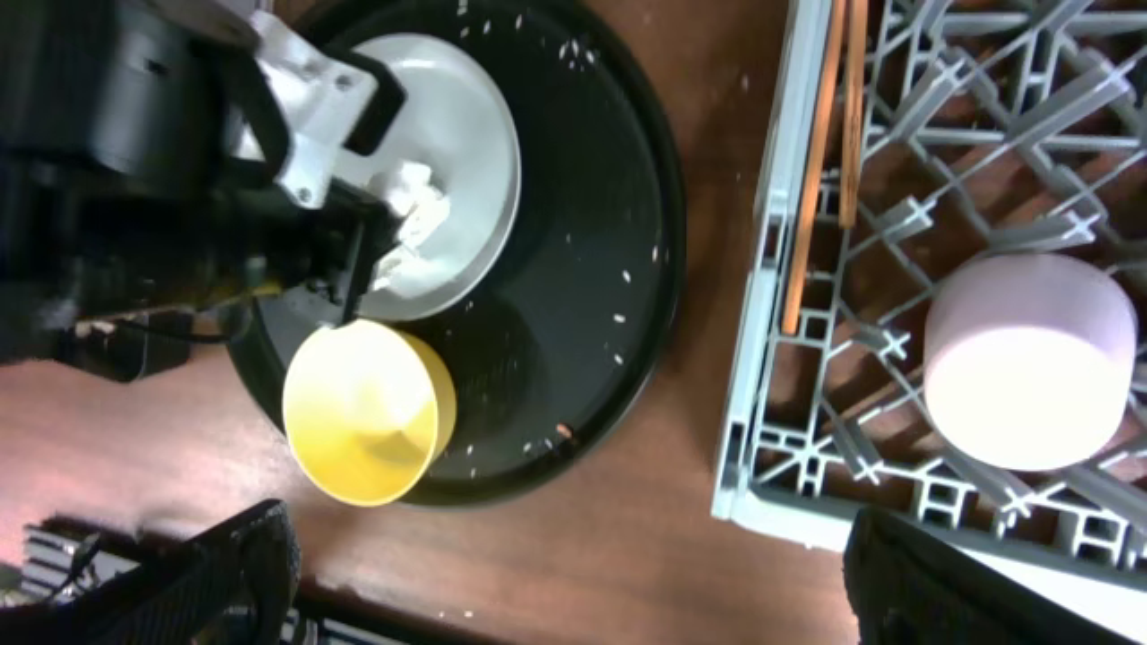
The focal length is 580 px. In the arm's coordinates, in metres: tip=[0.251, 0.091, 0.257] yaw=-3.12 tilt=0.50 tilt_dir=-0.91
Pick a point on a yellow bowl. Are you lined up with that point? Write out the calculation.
Yellow bowl: pixel (368, 387)
Where the gripper would land: (709, 365)
Error right in the picture ≈ -0.241 m
Error up in the picture ≈ -0.026 m
Picture right, in the arm's axes = (cos(yaw), sin(yaw)) = (cos(-3.12), sin(-3.12)) = (-1.000, -0.022)
Picture up, in the arm's axes = (-sin(yaw), cos(yaw)) = (0.022, -1.000)
Move = error right × picture right + error up × picture up = -0.241 × (-1.000, -0.022) + (-0.026) × (0.022, -1.000) = (0.240, 0.031) m
Goal = tip + move = (0.251, 0.091) + (0.240, 0.031) = (0.491, 0.122) m
Length of the move = √(0.240² + 0.031²) = 0.242 m
Lined up (within 0.02 m)? 0.242 ≥ 0.02, so no
